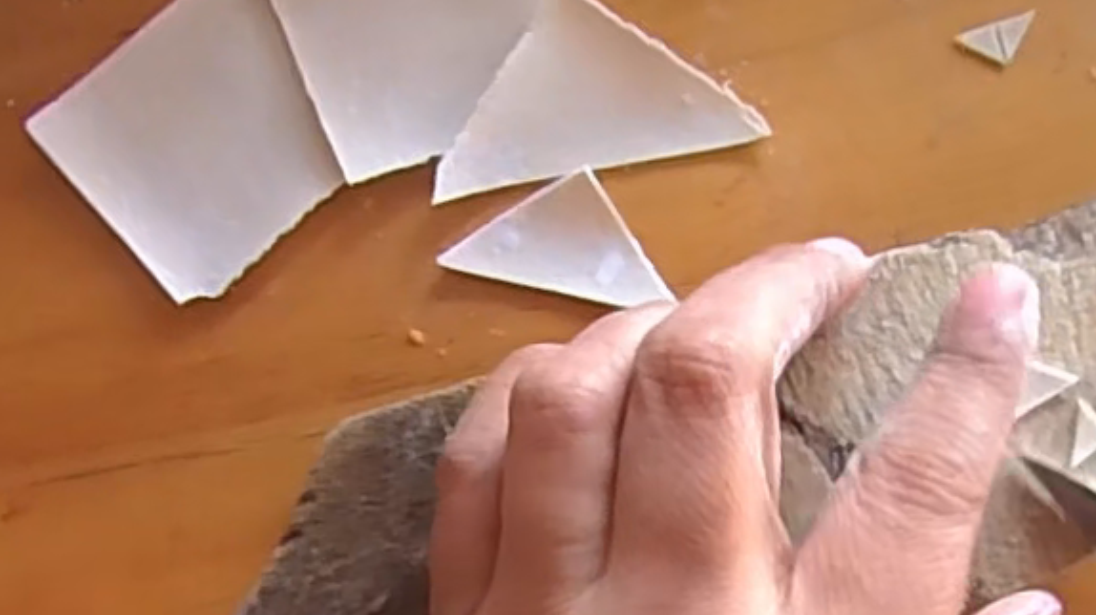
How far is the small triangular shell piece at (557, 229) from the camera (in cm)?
21.8
